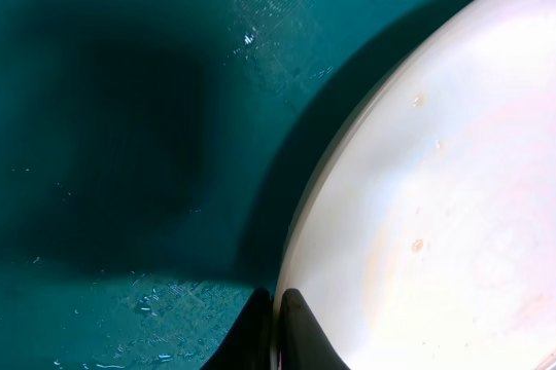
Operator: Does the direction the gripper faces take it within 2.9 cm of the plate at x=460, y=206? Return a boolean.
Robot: False
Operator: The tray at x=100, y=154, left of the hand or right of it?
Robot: left
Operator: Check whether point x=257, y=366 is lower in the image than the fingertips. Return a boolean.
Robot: True
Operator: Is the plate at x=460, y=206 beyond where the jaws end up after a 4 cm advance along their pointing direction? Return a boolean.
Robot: False
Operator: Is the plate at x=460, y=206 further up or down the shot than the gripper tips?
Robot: Up
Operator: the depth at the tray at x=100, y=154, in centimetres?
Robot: 8.0
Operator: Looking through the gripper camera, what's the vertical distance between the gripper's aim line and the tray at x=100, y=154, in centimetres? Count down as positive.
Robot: -4.4
